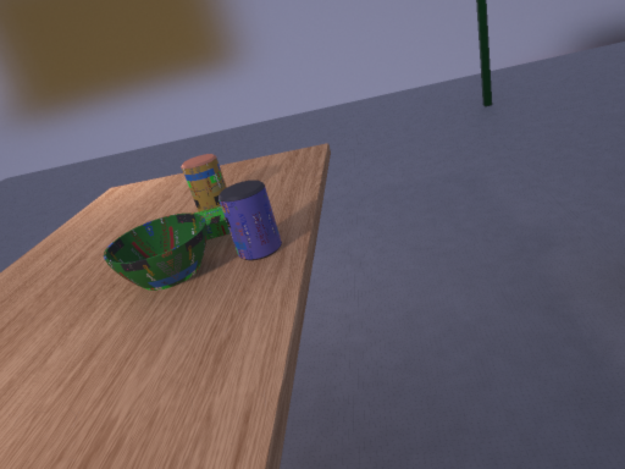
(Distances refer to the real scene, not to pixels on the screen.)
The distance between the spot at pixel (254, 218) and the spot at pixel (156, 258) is 15.1 cm.
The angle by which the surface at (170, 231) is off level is 69 deg.
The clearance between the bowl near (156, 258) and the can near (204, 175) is 14.6 cm.
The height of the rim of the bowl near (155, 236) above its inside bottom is 6.8 cm.
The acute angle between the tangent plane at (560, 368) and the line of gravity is 90 deg.
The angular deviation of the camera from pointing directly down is 64 deg.
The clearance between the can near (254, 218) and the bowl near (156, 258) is 3.3 cm.
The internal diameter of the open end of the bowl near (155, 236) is 15.4 cm.
